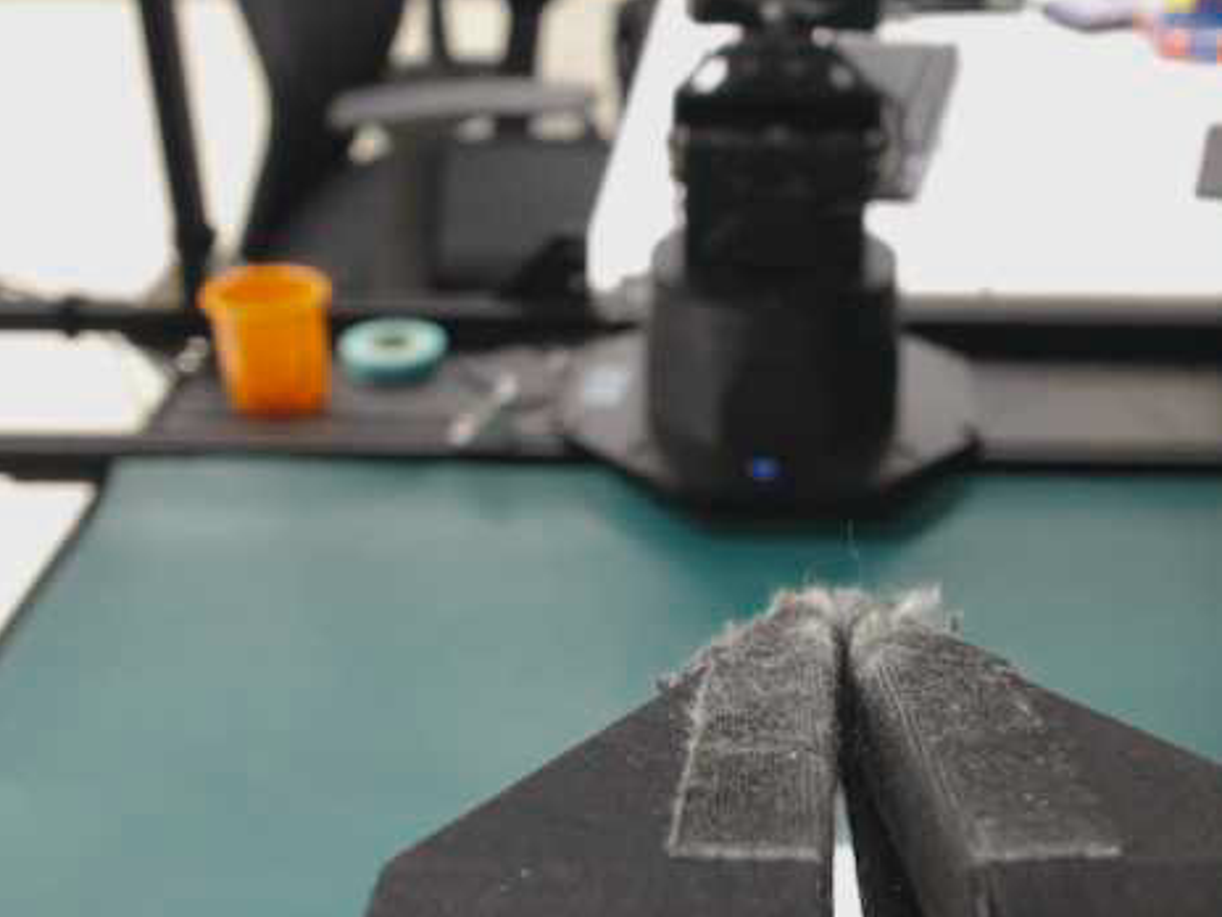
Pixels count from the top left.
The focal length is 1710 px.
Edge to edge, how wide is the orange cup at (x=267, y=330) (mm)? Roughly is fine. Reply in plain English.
Somewhere near 56 mm.
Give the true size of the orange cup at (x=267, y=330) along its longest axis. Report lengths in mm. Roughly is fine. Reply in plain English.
78 mm end to end.
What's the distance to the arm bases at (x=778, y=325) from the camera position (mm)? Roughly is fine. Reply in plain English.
It's 740 mm away.
